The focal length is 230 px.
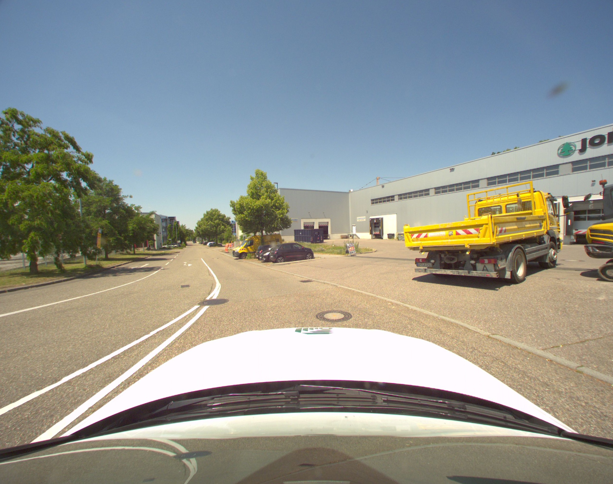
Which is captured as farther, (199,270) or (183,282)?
(199,270)

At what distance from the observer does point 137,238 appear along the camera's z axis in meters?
25.3

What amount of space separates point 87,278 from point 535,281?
19.5 metres

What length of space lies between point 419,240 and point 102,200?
2973 centimetres

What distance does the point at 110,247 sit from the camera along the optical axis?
78.6ft

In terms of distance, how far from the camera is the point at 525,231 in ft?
22.2

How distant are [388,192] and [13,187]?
4623 centimetres

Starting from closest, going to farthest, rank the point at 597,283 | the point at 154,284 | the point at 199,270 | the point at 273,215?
the point at 597,283
the point at 154,284
the point at 199,270
the point at 273,215

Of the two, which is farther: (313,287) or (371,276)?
(371,276)

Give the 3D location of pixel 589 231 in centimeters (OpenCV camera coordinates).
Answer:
(770, -26, 634)

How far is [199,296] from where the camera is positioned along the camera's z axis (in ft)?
23.4

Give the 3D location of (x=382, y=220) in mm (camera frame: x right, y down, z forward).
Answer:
(14721, -4059, 46905)

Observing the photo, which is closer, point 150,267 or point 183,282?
point 183,282

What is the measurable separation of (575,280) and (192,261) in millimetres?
27464

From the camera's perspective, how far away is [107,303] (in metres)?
6.34

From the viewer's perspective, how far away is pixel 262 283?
9.23 metres

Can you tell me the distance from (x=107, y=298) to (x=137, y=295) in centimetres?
74

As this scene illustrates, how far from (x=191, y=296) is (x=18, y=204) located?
40.6 feet

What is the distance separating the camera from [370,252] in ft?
68.4

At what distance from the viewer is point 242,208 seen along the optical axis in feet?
75.5

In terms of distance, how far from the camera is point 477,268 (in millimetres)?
6295

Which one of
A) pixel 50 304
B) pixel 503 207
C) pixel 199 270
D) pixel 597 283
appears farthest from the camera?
pixel 199 270

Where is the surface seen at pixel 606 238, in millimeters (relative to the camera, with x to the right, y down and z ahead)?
(7672, -47, 5955)
